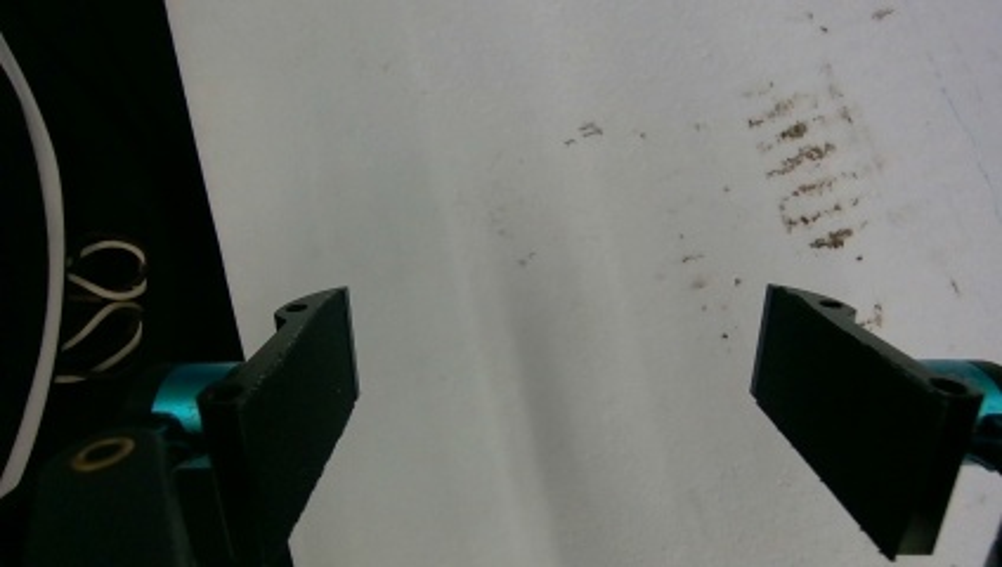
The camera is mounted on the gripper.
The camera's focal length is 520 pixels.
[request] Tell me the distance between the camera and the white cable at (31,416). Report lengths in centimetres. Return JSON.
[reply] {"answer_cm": 29.2}
